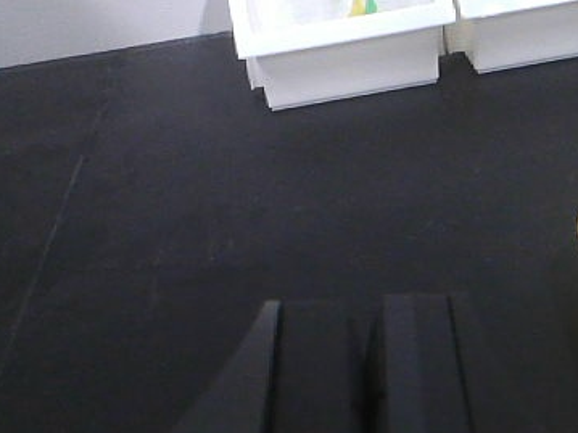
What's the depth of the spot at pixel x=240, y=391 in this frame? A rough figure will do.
9 cm
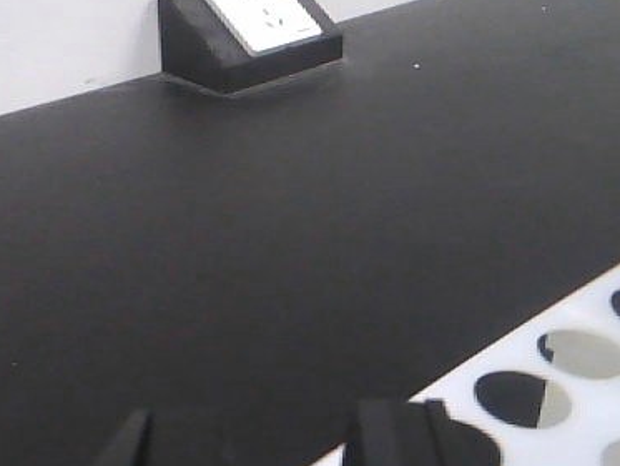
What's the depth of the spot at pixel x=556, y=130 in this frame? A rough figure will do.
63 cm
